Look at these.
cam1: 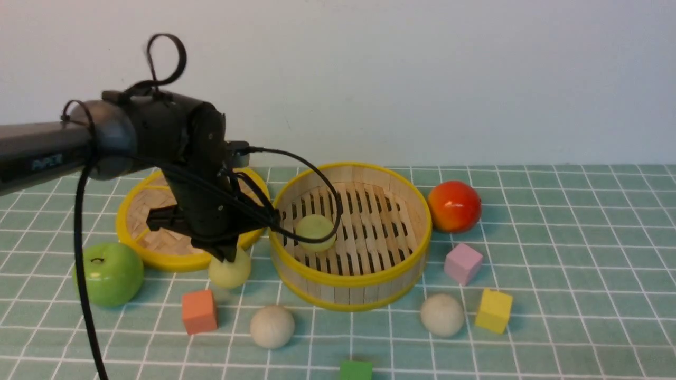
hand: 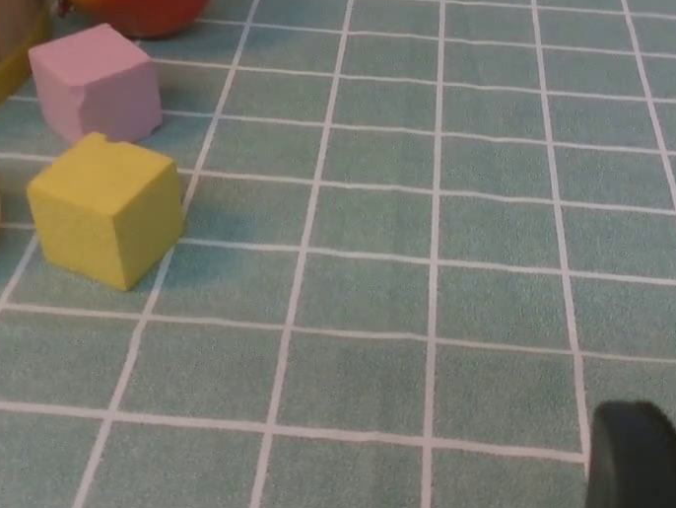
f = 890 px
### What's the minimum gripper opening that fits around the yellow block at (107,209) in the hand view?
5.4 cm

